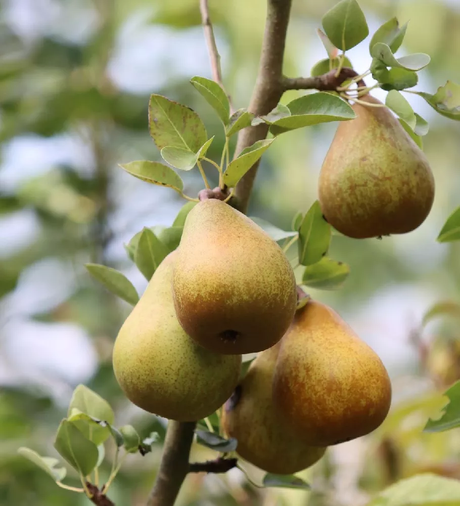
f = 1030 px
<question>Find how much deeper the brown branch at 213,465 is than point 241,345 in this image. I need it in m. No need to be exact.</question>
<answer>0.11 m</answer>
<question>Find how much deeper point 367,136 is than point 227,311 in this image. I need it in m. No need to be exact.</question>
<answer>0.10 m</answer>
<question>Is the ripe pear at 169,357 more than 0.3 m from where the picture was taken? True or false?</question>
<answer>True</answer>
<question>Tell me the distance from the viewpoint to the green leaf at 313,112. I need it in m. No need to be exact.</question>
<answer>0.57 m</answer>
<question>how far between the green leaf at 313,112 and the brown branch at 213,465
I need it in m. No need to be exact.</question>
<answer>0.23 m</answer>
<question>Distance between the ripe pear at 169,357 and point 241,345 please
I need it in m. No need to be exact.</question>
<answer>0.04 m</answer>
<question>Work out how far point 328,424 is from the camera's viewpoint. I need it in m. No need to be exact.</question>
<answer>0.58 m</answer>
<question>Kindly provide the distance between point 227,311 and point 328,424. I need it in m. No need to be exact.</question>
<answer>0.11 m</answer>
